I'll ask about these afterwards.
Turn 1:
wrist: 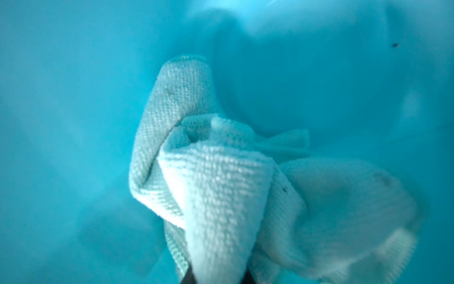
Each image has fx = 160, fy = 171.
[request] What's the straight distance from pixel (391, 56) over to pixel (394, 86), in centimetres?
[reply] Pixel (391, 56) and pixel (394, 86) are 1.9 cm apart.
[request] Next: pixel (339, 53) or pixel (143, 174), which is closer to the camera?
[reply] In the comparison between pixel (339, 53) and pixel (143, 174), the closer to the camera is pixel (143, 174).
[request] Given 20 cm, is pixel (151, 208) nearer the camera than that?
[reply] Yes.
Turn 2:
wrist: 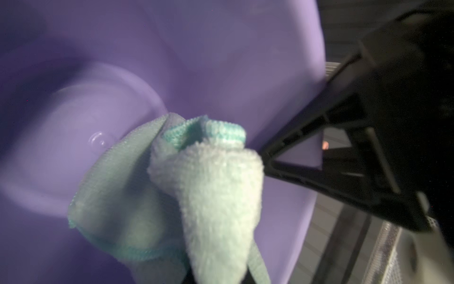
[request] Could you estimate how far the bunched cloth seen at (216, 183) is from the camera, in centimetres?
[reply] Looking through the camera, the bunched cloth seen at (216, 183) is about 5.8 cm away.
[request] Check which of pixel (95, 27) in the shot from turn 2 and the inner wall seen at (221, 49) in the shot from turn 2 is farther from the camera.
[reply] When pixel (95, 27) in the shot from turn 2 and the inner wall seen at (221, 49) in the shot from turn 2 are compared by camera distance, the farther is pixel (95, 27) in the shot from turn 2.
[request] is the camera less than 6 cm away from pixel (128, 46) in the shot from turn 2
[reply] No.
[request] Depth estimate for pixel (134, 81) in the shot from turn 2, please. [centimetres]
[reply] Pixel (134, 81) in the shot from turn 2 lies at roughly 17.4 cm from the camera.
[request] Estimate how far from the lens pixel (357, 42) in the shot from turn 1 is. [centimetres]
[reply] Looking through the camera, pixel (357, 42) in the shot from turn 1 is about 10.8 cm away.
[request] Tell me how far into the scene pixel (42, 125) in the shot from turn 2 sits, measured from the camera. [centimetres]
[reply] Pixel (42, 125) in the shot from turn 2 appears at a camera distance of 13.7 cm.
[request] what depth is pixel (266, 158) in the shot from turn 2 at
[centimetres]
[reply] The camera depth at pixel (266, 158) in the shot from turn 2 is 9.9 cm.
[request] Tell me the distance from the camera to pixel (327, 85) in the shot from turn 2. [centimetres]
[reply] The picture puts pixel (327, 85) in the shot from turn 2 at a depth of 7.2 cm.
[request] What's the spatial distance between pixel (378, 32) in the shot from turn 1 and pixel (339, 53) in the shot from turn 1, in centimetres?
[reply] In the real scene, pixel (378, 32) in the shot from turn 1 and pixel (339, 53) in the shot from turn 1 are separated by 2.1 cm, point to point.
